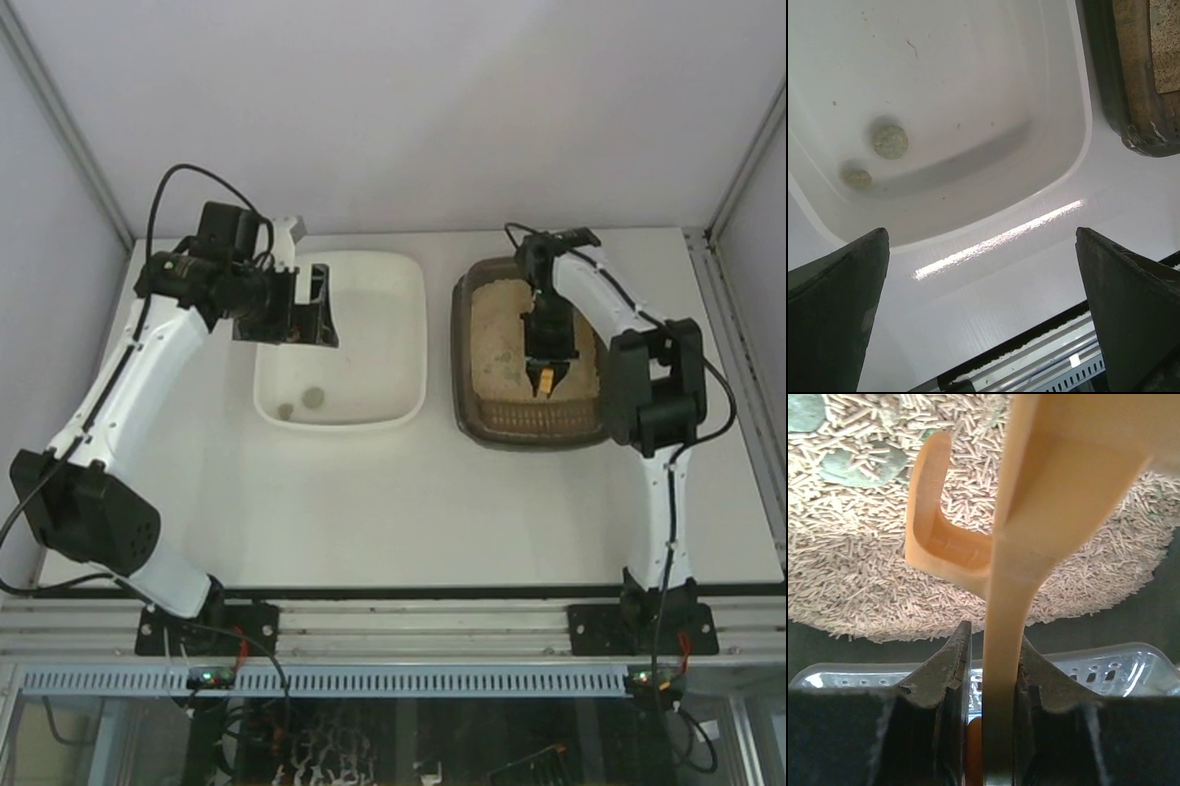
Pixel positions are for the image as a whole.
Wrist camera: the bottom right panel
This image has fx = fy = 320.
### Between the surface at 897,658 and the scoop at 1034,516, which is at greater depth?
The surface at 897,658.

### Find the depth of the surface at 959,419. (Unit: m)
0.116 m.

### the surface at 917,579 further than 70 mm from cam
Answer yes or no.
Yes.

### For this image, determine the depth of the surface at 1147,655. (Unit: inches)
5.8 in.

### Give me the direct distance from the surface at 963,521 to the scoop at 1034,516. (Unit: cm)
9.1 cm.

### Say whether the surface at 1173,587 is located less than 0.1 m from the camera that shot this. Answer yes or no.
No.

